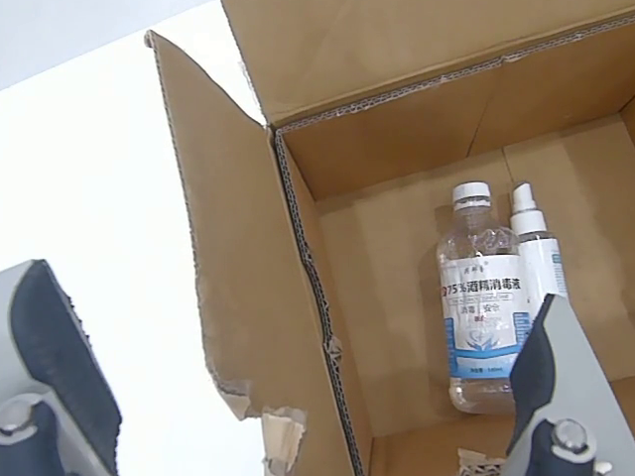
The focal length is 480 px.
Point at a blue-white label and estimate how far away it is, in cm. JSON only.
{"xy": [485, 308], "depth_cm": 35.3}
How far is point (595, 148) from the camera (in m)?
0.417
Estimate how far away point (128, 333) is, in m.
0.469
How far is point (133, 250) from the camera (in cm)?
48.0
